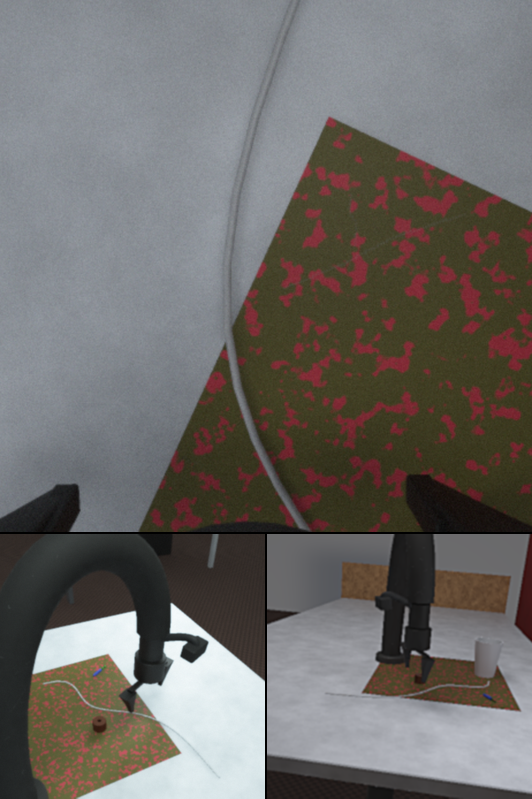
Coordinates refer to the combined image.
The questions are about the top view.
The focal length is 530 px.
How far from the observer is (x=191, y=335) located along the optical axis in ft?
0.651

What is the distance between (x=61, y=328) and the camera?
19.5 cm

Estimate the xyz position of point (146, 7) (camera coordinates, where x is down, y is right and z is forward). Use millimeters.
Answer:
(-90, -42, 182)

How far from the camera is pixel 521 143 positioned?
0.198 metres

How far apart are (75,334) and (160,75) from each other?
3.92 inches

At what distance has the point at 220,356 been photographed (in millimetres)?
200

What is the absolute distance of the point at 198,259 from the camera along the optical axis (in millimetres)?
195

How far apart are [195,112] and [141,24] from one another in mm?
35

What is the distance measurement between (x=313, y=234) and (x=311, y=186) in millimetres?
17

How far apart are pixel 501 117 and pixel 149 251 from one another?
13.6 centimetres

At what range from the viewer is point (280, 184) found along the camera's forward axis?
0.636 ft

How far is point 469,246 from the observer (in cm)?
20.1

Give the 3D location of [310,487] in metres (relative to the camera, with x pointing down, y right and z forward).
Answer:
(0.087, 0.017, 0.209)

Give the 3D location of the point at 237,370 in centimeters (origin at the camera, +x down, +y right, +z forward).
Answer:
(3.9, -1.1, 19.8)

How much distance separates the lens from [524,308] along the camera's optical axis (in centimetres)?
20.6

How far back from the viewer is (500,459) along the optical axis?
0.213 m
